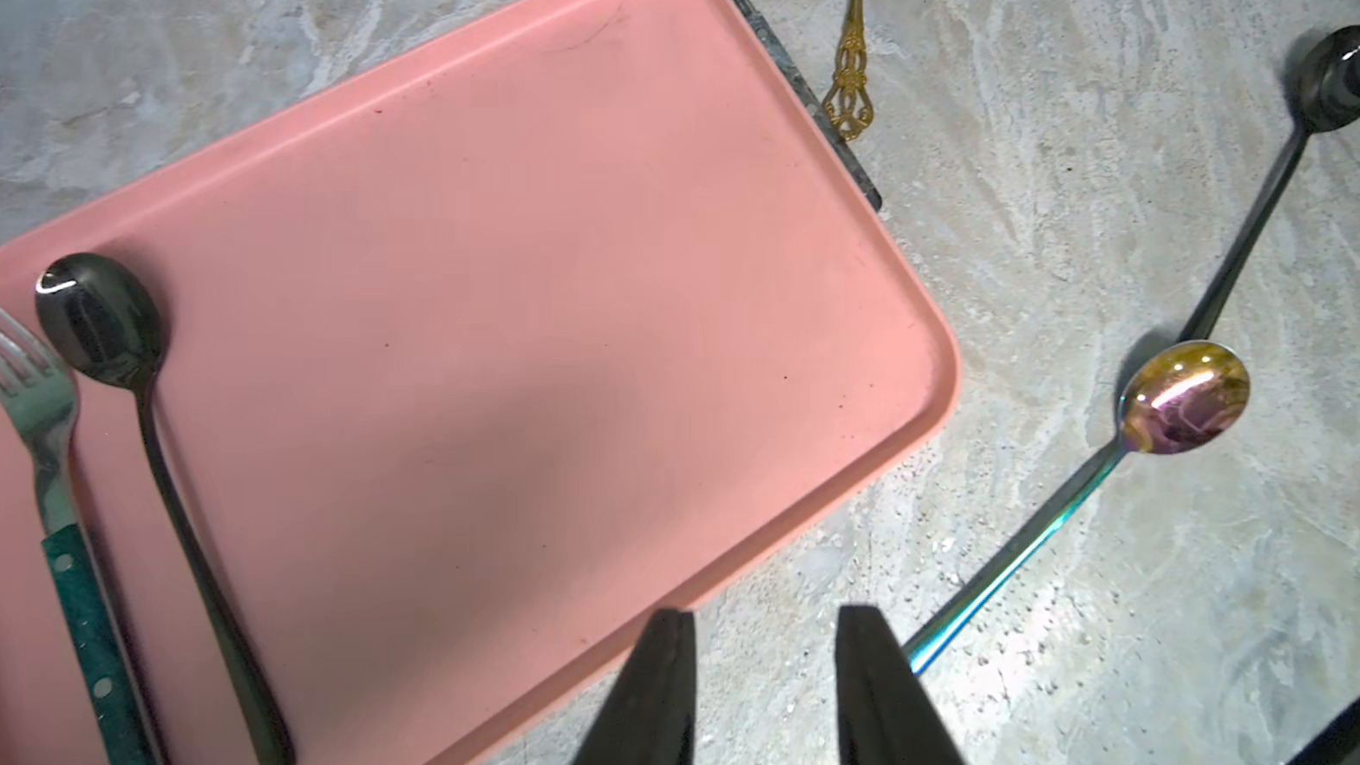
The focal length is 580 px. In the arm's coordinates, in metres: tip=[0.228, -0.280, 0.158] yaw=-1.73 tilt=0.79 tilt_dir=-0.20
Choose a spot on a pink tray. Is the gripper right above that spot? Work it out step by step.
Pink tray: pixel (559, 329)
Where the gripper would land: (754, 557)
Offset right in the picture: about -0.087 m
Offset up in the picture: about 0.088 m
Picture right, in the arm's axes = (cos(yaw), sin(yaw)) = (cos(-1.73), sin(-1.73)) = (-0.159, -0.987)
Picture up, in the arm's axes = (-sin(yaw), cos(yaw)) = (0.987, -0.159)
Move = offset right * picture right + offset up * picture up = -0.087 * (-0.159, -0.987) + 0.088 * (0.987, -0.159) = (0.101, 0.072) m
New position = tip + move = (0.228, -0.280) + (0.101, 0.072) = (0.329, -0.208) m
Distance to move = sqrt(0.101^2 + 0.072^2) = 0.124 m
Lined up (within 0.02 m)? 0.124 >= 0.02, so no
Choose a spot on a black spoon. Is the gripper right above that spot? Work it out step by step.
Black spoon: pixel (101, 322)
Where the gripper would land: (754, 557)
Offset right in the picture: about -0.264 m
Offset up in the picture: about 0.086 m
Picture right, in the arm's axes = (cos(yaw), sin(yaw)) = (cos(-1.73), sin(-1.73)) = (-0.159, -0.987)
Picture up, in the arm's axes = (-sin(yaw), cos(yaw)) = (0.987, -0.159)
Move = offset right * picture right + offset up * picture up = -0.264 * (-0.159, -0.987) + 0.086 * (0.987, -0.159) = (0.127, 0.247) m
New position = tip + move = (0.228, -0.280) + (0.127, 0.247) = (0.355, -0.033) m
Distance to move = sqrt(0.127^2 + 0.247^2) = 0.278 m
Lined up (within 0.02 m)? 0.278 >= 0.02, so no
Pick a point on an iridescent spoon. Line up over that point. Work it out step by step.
Iridescent spoon: pixel (1183, 401)
Where the gripper would land: (754, 557)
Offset right in the picture: about 0.182 m
Offset up in the picture: about 0.057 m
Picture right, in the arm's axes = (cos(yaw), sin(yaw)) = (cos(-1.73), sin(-1.73)) = (-0.159, -0.987)
Picture up, in the arm's axes = (-sin(yaw), cos(yaw)) = (0.987, -0.159)
Move = offset right * picture right + offset up * picture up = 0.182 * (-0.159, -0.987) + 0.057 * (0.987, -0.159) = (0.027, -0.189) m
New position = tip + move = (0.228, -0.280) + (0.027, -0.189) = (0.255, -0.469) m
Distance to move = sqrt(0.027^2 + (-0.189)^2) = 0.191 m
Lined up before moving (within 0.02 m)? 0.191 >= 0.02, so no
